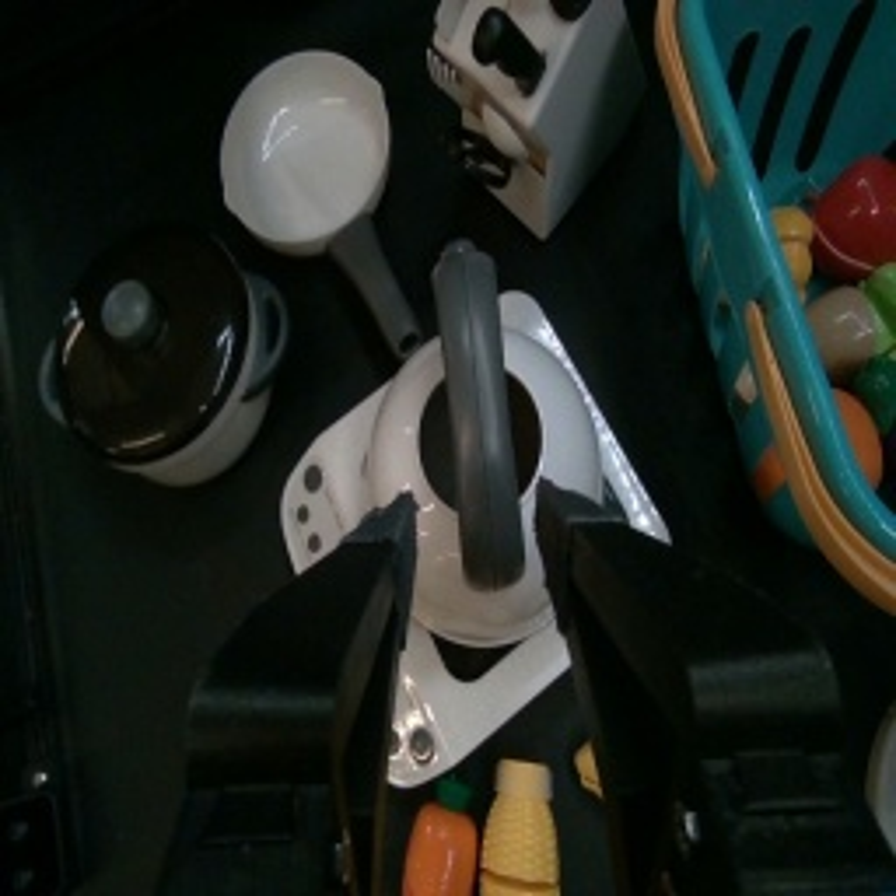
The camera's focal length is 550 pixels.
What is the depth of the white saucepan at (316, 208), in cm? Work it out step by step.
Real span ≈ 9.5 cm
Opposite edges: (242, 219), (377, 200)
Span in pixels = √((377 − 242)² + (219 − 200)²) = 136 px
Distance = focal length × real span / span in pixels = 550 × 9.5 / 136 = 38.4 cm
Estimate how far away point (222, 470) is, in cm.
34.3
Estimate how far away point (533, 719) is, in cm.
30.1
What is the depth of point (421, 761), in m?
0.277
